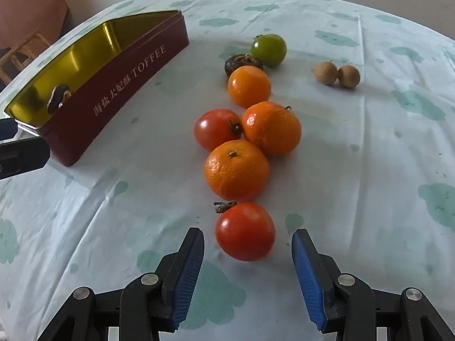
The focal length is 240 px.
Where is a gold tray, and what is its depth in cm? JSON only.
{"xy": [107, 40], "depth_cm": 30.5}
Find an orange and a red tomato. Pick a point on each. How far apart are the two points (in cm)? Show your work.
Orange: at (235, 169), depth ≈ 12.8 cm
Red tomato: at (244, 230), depth ≈ 11.1 cm
Offset in the image plane ≈ 3.0 cm
Depth offset = 12.8 - 11.1 = 1.7 cm
Total distance = sqrt(offset in the image plane^2 + depth offset^2) = sqrt(3.0^2 + 1.7^2) = 3.4 cm
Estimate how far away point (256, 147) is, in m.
0.139
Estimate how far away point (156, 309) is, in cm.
6.1
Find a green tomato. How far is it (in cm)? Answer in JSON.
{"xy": [268, 47], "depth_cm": 21.1}
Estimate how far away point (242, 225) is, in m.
0.111
